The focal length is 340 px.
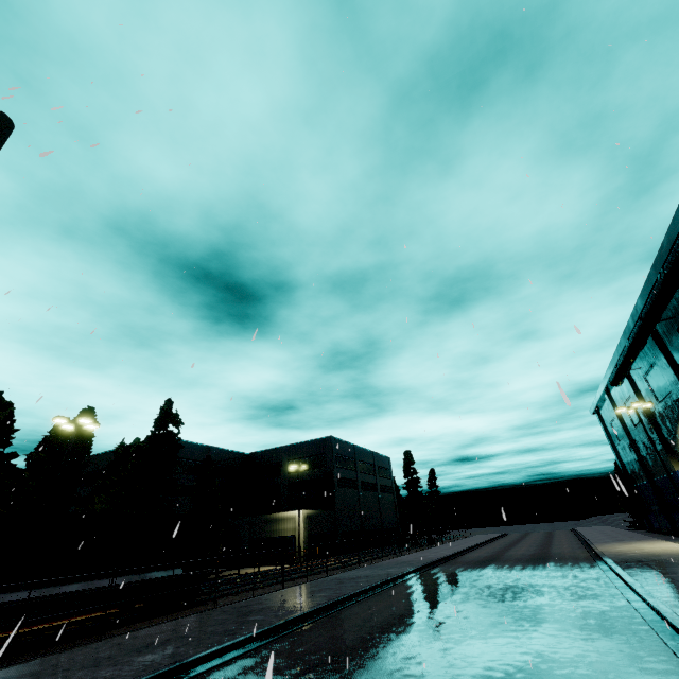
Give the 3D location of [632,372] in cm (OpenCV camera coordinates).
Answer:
(2851, 325, 3300)

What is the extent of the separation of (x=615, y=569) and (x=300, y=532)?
30031 millimetres

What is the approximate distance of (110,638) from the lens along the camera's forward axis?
42.0ft

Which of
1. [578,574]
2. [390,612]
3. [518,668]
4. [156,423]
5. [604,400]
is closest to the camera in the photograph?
[518,668]

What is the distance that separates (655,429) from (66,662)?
139 ft

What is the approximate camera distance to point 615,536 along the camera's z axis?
36.2 m

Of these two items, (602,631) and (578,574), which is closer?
(602,631)

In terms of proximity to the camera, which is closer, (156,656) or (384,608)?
(156,656)

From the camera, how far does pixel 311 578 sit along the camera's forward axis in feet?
77.0

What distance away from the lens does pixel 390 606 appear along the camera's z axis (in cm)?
1447

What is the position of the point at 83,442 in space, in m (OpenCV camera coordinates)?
(-25.09, 10.13, 33.25)

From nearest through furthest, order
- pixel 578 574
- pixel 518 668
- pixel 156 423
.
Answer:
pixel 518 668 < pixel 578 574 < pixel 156 423

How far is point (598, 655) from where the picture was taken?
25.7ft

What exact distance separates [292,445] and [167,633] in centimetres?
4189

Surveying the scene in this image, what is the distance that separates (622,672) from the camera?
6918mm

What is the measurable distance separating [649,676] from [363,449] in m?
54.8

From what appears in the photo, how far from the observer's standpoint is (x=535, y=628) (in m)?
10.0

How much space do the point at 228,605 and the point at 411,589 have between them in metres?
9.26

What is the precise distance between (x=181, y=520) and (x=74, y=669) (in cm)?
843

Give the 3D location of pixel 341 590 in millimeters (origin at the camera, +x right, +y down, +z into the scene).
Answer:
(83, 13084, 17703)

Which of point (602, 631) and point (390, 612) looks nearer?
point (602, 631)

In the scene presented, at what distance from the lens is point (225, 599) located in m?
17.8

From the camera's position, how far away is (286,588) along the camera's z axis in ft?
67.9
